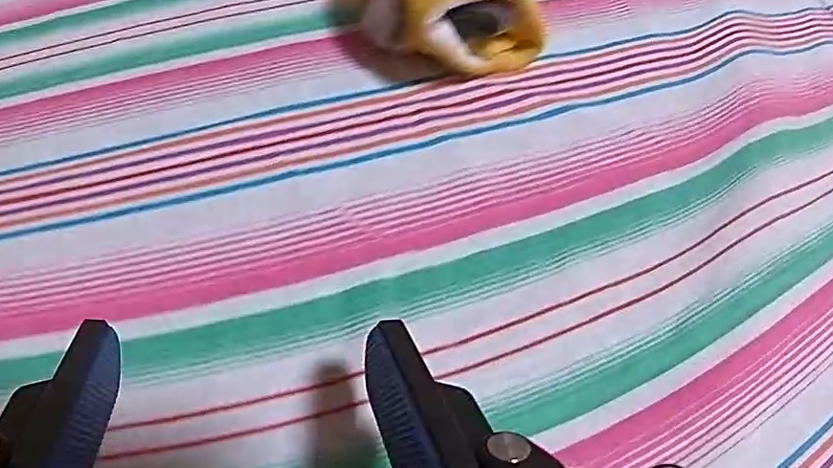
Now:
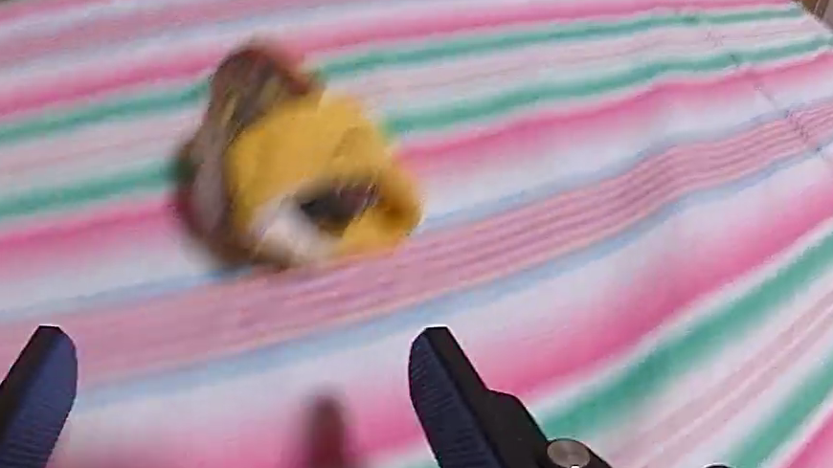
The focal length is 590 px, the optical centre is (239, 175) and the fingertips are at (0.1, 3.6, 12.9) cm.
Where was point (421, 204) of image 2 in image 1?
[544, 35]
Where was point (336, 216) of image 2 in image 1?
[479, 40]
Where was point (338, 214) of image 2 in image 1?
[481, 38]
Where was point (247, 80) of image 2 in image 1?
out of view
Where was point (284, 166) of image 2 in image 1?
out of view
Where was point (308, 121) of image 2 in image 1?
out of view
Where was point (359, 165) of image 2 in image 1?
out of view
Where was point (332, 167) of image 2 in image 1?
out of view
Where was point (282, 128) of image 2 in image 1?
out of view
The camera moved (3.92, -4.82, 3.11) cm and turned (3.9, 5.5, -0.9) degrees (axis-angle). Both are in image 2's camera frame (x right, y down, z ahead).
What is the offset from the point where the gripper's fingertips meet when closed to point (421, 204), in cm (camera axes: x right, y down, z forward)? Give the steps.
Same point in image 1: (544, 35)
Lens distortion: too large to triangulate
Depth by eye ≈ 18.2 cm
Right of the camera ≈ 5.8 cm
Down from the camera ≈ 0.9 cm
From the fingertips = (right, down, depth) - fingertips = (5.8, 0.9, 18.2) - (0.1, 3.6, 12.9) = (5.7, -2.7, 5.3) cm
Would closing now pinch that exact spot? no
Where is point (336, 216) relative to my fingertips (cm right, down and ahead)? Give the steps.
Same point in image 1: (479, 40)
Lens distortion: too large to triangulate
Depth by eye ≈ 17.4 cm
Right of the camera = (x - centre x) × depth / focal length = (336 - 239) × 17.4 / 590 = 2.9 cm
Down from the camera = (y - centre y) × depth / focal length = (216 - 175) × 17.4 / 590 = 1.2 cm
From the fingertips = (right, down, depth) - fingertips = (2.9, 1.2, 17.4) - (0.1, 3.6, 12.9) = (2.8, -2.4, 4.5) cm
Would closing now pinch that exact spot? no
